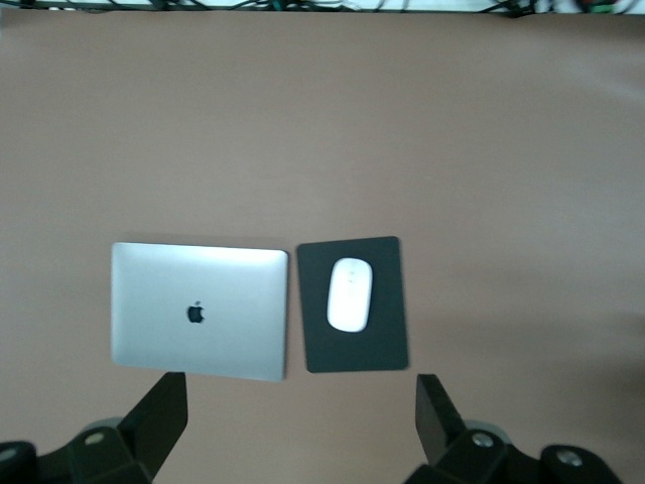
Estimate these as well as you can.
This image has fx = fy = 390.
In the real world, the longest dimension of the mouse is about 11 centimetres.
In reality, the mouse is 6 centimetres wide.
